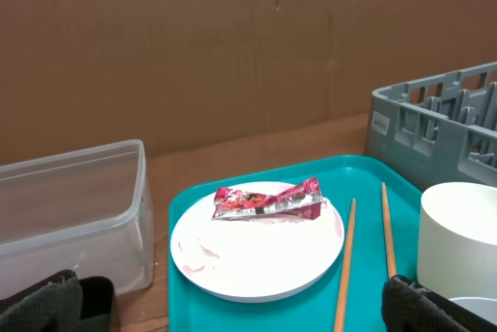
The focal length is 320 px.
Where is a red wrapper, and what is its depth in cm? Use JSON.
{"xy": [239, 204], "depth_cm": 38.4}
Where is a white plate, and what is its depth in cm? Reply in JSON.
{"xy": [276, 257], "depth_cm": 33.0}
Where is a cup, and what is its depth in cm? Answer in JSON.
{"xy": [481, 224], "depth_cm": 25.1}
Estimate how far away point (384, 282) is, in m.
0.29
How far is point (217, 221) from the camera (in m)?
0.39
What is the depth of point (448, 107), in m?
0.49
